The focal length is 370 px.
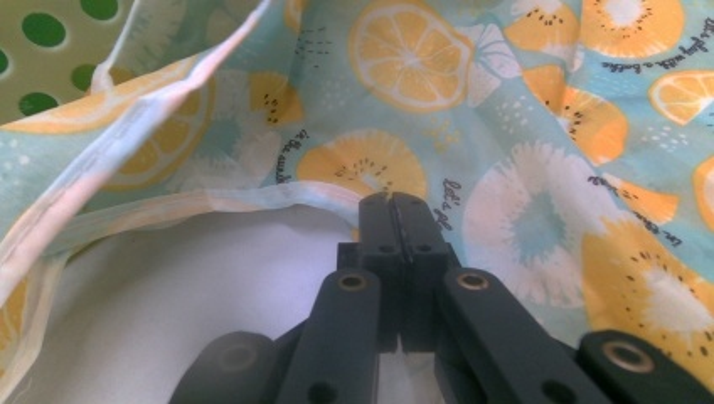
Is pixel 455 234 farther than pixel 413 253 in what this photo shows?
Yes

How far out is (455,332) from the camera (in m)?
0.07

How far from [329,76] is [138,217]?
3.77 inches

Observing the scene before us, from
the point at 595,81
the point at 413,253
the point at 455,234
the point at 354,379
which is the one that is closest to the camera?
the point at 354,379

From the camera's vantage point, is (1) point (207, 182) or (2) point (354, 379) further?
(1) point (207, 182)

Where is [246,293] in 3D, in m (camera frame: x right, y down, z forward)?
(-0.037, 0.031, 0.123)

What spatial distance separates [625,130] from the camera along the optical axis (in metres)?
0.14

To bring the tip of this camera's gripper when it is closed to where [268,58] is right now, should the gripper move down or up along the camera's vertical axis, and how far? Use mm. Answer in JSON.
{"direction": "up", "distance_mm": 62}

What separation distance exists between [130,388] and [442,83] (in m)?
0.17

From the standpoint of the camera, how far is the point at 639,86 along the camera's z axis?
6.16 inches

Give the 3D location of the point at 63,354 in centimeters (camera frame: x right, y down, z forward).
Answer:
(-9.9, 5.2, 12.3)

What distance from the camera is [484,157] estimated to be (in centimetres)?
13.7

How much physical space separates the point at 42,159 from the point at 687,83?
0.22m

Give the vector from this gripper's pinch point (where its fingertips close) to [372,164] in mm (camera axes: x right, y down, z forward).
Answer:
(-2, -22, 40)

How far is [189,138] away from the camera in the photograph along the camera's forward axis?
0.14 meters

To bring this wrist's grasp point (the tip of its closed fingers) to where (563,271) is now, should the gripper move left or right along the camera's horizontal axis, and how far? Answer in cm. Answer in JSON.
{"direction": "right", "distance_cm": 5.0}

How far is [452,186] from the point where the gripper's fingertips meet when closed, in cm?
3.6

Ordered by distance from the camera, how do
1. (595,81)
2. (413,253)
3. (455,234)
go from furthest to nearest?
(595,81) > (455,234) > (413,253)

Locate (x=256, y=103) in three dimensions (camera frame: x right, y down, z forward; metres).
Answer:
(-0.043, -0.042, 0.156)

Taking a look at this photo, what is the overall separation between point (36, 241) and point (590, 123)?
0.18 metres

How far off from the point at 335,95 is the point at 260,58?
3.8 cm

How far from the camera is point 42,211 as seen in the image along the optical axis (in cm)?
6.8

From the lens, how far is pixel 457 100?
0.16m

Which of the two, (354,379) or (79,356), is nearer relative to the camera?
(354,379)

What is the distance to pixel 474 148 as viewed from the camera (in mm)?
141

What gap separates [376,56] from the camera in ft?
0.53

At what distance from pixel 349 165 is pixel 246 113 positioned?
49 mm
